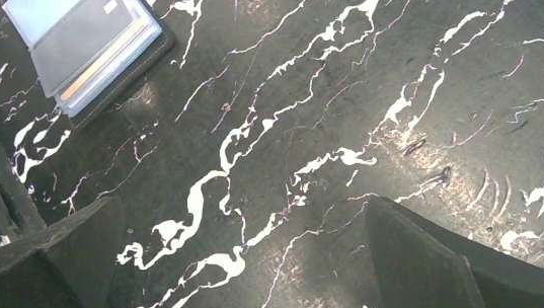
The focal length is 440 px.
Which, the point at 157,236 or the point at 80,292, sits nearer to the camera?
the point at 80,292

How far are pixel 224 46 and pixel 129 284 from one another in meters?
0.17

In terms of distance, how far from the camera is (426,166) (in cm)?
25.1

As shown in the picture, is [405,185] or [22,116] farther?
[22,116]

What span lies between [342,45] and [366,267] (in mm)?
135

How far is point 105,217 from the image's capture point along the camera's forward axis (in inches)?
5.11

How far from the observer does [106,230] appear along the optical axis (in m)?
0.13

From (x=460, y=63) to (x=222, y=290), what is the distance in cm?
19.5

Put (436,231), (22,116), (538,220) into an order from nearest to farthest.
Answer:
(436,231)
(538,220)
(22,116)

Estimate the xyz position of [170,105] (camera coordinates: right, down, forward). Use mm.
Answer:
(-72, -34, 307)

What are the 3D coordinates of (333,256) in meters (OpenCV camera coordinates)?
(0.035, 0.059, 0.257)

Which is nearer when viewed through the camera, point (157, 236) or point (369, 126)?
point (369, 126)

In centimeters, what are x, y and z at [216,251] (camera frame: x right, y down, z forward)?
(-3.6, 6.2, 27.9)

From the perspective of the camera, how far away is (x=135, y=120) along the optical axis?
31.3 centimetres

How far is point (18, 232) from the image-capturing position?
33.1 cm

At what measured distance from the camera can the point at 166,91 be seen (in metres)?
0.31

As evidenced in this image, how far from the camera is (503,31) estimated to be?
0.823ft

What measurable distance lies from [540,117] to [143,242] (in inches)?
9.82

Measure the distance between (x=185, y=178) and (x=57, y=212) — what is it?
0.11 m

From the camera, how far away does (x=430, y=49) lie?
0.856 feet

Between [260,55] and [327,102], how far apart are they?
57 mm

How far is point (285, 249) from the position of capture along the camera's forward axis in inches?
10.46

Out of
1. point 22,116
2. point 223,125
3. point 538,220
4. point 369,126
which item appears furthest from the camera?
point 22,116
